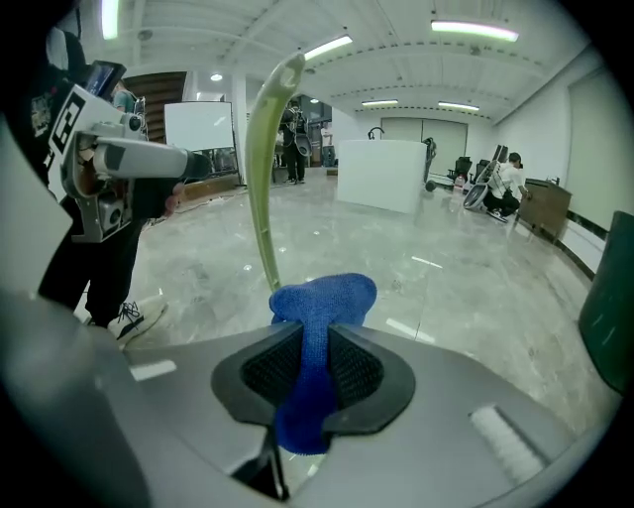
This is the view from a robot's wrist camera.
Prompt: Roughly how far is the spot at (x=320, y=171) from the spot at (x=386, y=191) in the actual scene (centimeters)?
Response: 454.4 cm

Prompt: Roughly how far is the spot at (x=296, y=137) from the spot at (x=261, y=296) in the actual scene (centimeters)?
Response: 298.7 cm

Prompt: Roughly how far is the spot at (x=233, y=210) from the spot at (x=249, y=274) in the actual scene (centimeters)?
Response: 104.8 cm

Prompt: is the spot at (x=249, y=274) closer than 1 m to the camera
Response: yep

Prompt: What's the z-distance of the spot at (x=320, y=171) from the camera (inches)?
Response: 197.7 in

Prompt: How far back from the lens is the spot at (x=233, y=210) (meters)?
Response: 1.280 m

